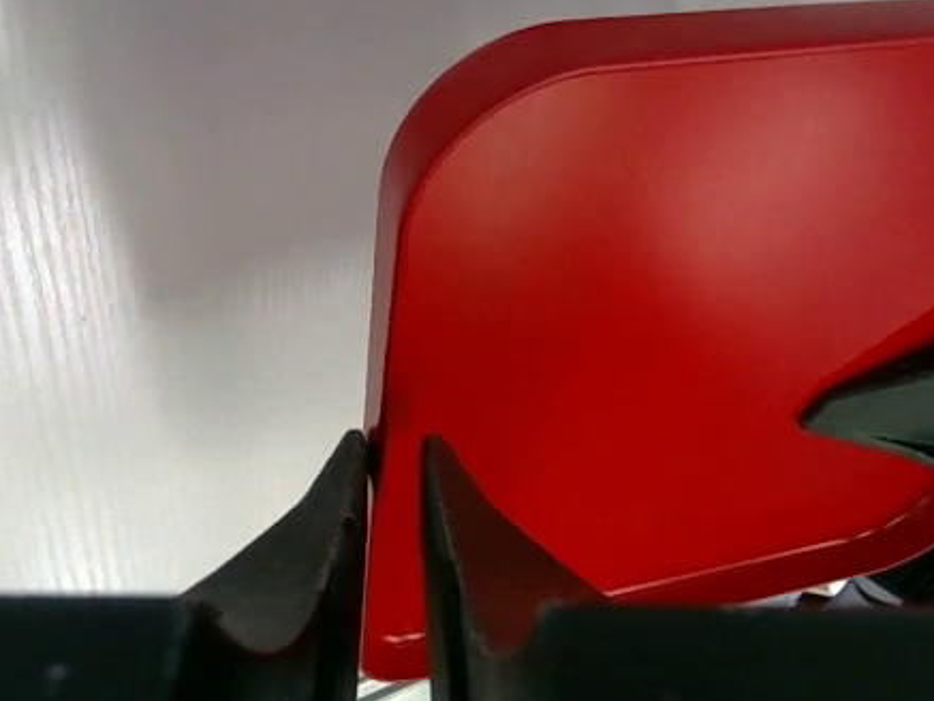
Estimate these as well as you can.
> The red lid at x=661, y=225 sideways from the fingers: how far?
Measured left/right from the fingertips, the red lid at x=661, y=225 sits 2 inches to the right.
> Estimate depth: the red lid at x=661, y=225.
The range from the camera to the red lid at x=661, y=225 is 6 inches.
